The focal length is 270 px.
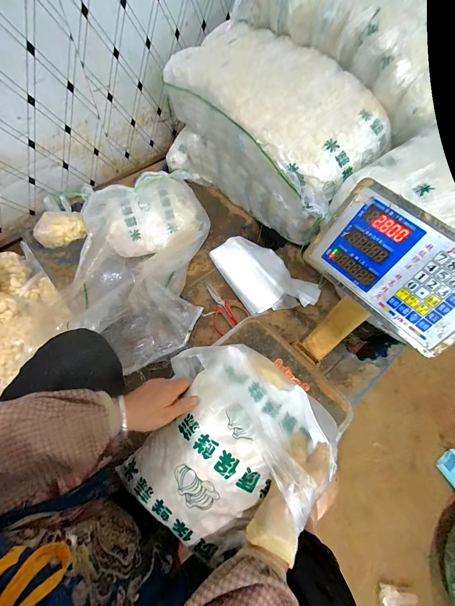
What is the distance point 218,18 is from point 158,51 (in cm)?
23.3

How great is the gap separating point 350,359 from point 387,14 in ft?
2.407

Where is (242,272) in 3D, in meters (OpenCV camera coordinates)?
(0.041, -0.085, 0.760)

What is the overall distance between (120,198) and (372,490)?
3.427ft

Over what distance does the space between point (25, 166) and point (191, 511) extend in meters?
1.016

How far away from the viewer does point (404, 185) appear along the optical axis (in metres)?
0.530

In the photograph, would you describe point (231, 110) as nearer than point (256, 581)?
No

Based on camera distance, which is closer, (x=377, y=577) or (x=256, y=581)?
(x=256, y=581)

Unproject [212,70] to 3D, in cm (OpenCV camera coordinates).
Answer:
(-3.6, -56.6, 65.7)

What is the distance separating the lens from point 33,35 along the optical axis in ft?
2.171

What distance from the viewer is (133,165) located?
108.1 cm

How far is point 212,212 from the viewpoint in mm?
950

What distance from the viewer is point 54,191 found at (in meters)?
0.937

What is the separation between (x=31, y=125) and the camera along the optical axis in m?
0.775

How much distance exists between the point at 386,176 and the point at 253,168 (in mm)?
316

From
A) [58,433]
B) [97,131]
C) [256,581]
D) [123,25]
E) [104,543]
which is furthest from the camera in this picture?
[97,131]

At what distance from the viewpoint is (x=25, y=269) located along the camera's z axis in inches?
32.86

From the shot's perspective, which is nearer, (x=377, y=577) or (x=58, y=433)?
(x=58, y=433)

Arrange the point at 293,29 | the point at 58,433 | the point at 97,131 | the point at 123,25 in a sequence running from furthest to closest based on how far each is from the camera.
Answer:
the point at 97,131 → the point at 123,25 → the point at 293,29 → the point at 58,433

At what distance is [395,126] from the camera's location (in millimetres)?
621

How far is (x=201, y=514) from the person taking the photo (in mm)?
360

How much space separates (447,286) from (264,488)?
366 millimetres

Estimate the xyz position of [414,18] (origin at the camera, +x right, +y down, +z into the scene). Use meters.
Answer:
(0.376, -0.572, 0.543)
